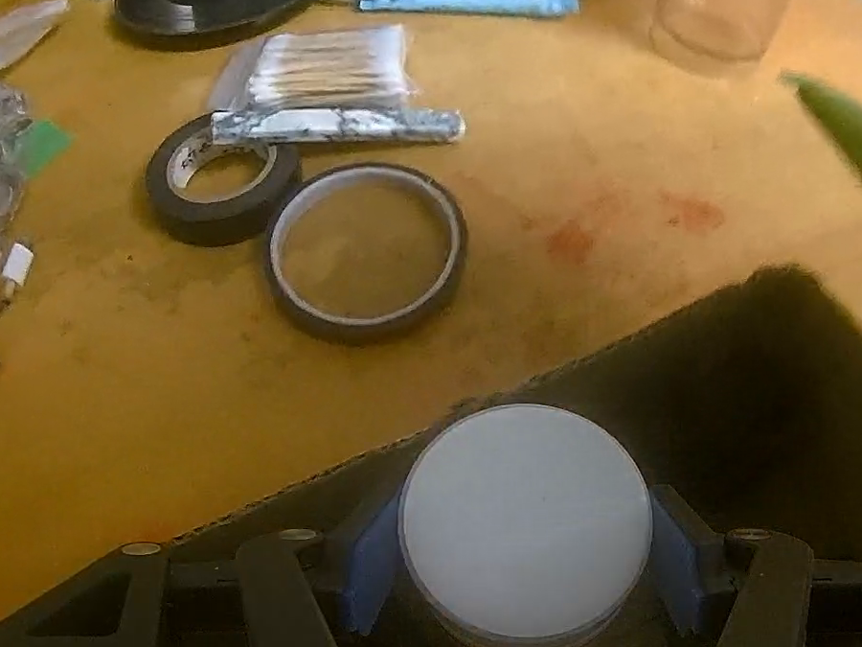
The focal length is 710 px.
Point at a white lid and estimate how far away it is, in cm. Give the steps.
Position in the image: (524, 523)
Endpoints: (432, 615), (616, 439)
Size in the image = √((616 - 432)² + (615 - 439)²) = 255 px
Real size ≈ 4.6 cm
Depth = focal length · real size / size in the image = 710 · 4.6 / 255 = 12.8 cm
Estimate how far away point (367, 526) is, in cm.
11.1
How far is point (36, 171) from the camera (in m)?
0.285
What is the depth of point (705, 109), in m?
0.330
